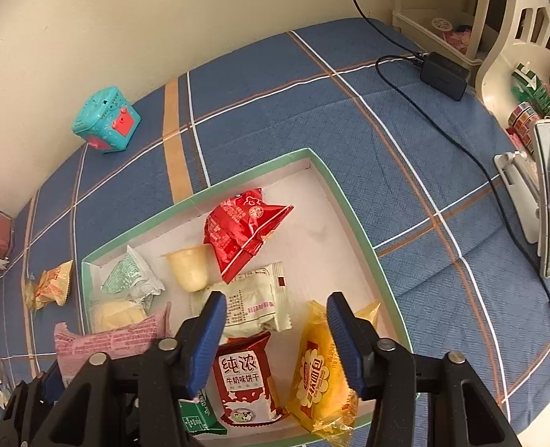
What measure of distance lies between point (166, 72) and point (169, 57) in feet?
0.103

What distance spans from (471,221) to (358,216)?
121 millimetres

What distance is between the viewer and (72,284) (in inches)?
10.21

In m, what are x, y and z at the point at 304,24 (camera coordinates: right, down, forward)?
(0.057, -0.381, 0.357)

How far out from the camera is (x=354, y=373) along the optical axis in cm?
6.8

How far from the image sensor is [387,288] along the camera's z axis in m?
0.162

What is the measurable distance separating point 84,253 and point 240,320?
25.6 cm

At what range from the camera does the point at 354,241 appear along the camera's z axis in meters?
0.197

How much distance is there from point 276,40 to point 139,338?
45.2 cm

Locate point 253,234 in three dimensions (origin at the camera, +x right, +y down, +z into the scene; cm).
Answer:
(-1.5, 0.8, 17.1)

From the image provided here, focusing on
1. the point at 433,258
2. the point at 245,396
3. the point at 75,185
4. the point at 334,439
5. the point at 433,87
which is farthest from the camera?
the point at 75,185

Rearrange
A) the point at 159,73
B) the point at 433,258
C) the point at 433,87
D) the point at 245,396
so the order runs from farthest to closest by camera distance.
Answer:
1. the point at 159,73
2. the point at 433,87
3. the point at 433,258
4. the point at 245,396

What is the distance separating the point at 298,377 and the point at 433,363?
0.114 metres

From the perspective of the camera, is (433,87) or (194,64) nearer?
(433,87)

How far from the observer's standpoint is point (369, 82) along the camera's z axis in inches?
10.58

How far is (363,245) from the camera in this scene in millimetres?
185

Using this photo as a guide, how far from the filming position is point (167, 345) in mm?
73

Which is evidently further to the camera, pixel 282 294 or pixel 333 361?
pixel 282 294

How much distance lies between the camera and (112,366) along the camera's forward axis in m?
0.062

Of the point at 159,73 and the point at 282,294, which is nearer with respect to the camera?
the point at 282,294

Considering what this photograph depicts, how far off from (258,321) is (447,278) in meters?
0.168

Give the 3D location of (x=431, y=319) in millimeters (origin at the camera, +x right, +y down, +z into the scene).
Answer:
(134, 80, 169)

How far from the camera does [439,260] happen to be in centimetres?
18.4
